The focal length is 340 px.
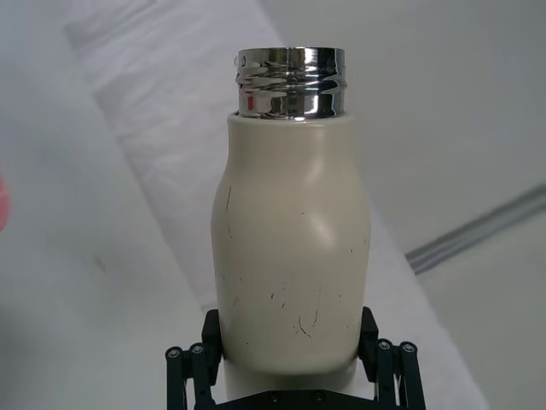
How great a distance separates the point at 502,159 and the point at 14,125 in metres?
0.82

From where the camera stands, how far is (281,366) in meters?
0.14

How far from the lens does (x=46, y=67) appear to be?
1.469 ft

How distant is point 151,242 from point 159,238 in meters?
0.03

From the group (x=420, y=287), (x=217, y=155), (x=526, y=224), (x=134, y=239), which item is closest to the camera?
(x=134, y=239)

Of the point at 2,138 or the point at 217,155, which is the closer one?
the point at 2,138

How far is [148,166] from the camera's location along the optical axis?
0.56 metres

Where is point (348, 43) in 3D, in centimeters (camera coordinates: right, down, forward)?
(15.2, -35.5, 71.2)

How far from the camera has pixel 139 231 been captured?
1.457 ft

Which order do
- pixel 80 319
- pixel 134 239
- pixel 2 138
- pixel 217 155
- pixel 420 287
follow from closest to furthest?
pixel 80 319
pixel 2 138
pixel 134 239
pixel 420 287
pixel 217 155

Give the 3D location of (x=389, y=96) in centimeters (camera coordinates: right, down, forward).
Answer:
(23.8, -24.3, 71.0)

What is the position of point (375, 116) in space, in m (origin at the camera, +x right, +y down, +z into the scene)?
(0.210, -0.200, 0.714)

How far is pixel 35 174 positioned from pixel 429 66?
72.5 cm

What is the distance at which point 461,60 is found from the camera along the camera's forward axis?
701 mm

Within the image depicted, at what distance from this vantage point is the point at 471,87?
2.297ft

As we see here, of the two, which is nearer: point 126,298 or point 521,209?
point 126,298

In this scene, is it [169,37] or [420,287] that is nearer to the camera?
[420,287]

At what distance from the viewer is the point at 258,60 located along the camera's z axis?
111 mm

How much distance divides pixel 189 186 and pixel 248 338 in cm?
44.5

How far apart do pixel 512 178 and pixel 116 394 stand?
781 millimetres

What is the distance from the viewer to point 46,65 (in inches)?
17.74

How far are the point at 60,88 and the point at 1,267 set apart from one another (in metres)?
0.31

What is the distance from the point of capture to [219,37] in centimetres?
55.2
